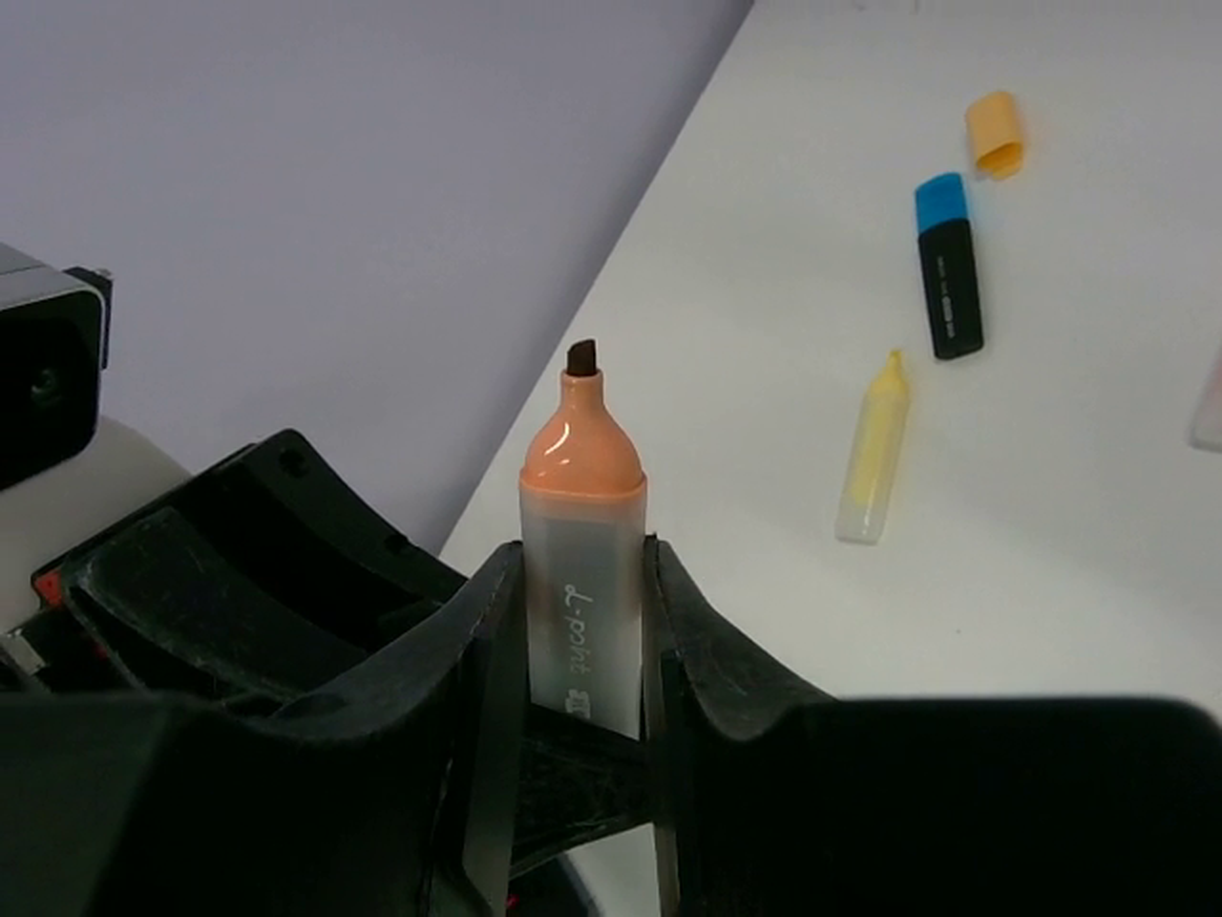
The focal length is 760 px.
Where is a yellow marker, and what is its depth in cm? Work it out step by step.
Position in the image: (884, 409)
Edges: (856, 541), (896, 351)
Size in pixels = √((896 - 856)² + (541 - 351)²) = 194 px
Real size ≈ 10.2 cm
Distance = focal length × real size / size in pixels = 760 × 10.2 / 194 = 40.0 cm
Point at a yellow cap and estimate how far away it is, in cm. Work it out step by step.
Position in the image: (995, 128)
Edges: (987, 95), (1004, 176)
Size in pixels = √((1004 - 987)² + (176 - 95)²) = 83 px
Real size ≈ 4.4 cm
Distance = focal length × real size / size in pixels = 760 × 4.4 / 83 = 40.3 cm
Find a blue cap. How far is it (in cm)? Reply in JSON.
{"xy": [940, 199], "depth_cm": 39.5}
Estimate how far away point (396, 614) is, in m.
0.167
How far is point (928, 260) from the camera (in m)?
0.387
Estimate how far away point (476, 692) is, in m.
0.086
